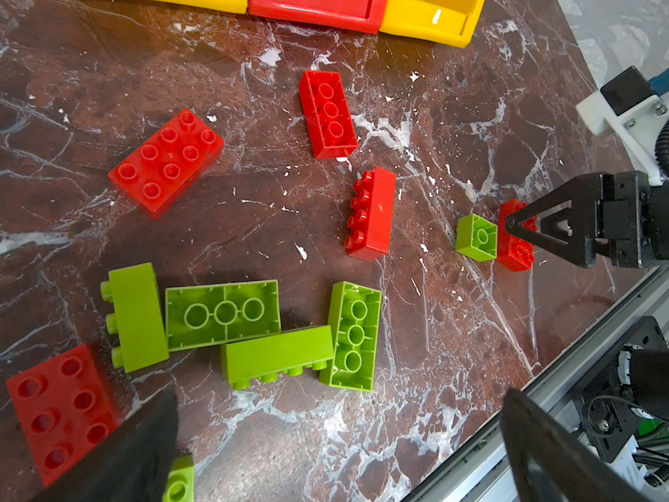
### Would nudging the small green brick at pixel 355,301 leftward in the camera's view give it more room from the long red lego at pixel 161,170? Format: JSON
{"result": "no"}

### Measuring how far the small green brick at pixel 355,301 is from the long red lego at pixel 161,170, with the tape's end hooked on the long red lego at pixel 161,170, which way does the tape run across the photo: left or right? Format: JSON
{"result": "right"}

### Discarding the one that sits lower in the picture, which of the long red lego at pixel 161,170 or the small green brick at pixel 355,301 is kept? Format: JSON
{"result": "the long red lego"}

